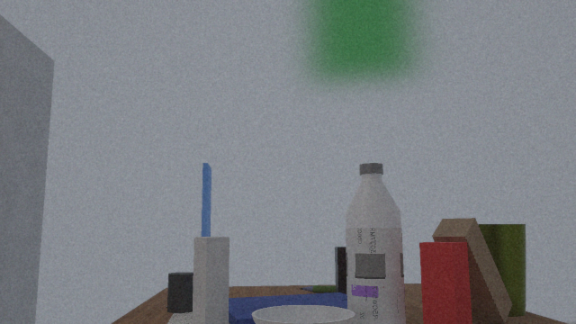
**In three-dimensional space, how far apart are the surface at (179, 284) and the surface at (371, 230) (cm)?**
30.4 centimeters

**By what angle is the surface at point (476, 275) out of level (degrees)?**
52°

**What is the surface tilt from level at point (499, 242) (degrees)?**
86°

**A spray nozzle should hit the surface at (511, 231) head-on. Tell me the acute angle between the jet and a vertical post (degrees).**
87°

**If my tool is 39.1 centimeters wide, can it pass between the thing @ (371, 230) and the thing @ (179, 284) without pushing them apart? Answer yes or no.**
No

